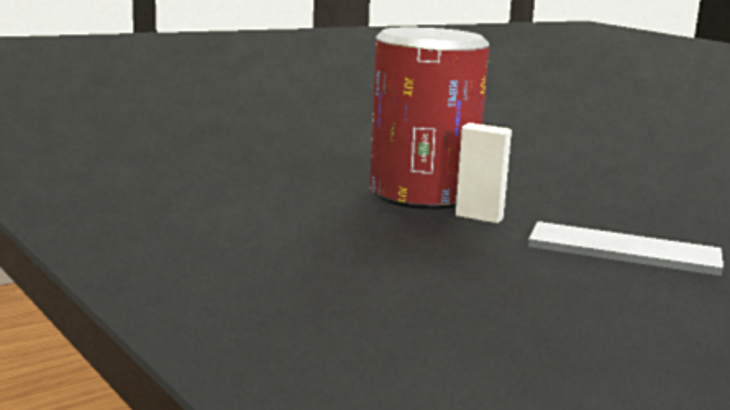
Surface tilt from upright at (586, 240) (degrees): 88 degrees
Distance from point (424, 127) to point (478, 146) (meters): 0.037 m
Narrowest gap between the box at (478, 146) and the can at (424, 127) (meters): 0.005 m
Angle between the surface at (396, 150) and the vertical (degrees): 0 degrees
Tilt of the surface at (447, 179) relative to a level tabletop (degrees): 90 degrees
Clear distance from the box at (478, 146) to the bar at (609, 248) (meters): 0.025 m
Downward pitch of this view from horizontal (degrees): 18 degrees
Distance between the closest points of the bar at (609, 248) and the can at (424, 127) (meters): 0.058 m
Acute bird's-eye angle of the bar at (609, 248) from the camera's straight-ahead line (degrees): 71 degrees
